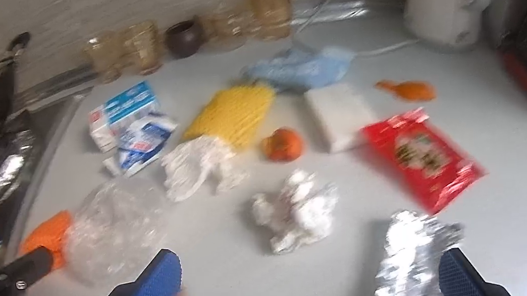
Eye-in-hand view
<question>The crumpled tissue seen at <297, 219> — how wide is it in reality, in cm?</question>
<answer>I'd say 6.7 centimeters.</answer>
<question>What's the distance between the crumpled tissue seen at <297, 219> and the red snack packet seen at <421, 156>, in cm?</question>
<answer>Just about 15.4 centimeters.</answer>
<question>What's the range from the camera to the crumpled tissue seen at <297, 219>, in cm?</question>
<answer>Maybe 24.1 centimeters.</answer>
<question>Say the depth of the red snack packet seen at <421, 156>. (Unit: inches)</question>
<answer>Roughly 12.3 inches.</answer>
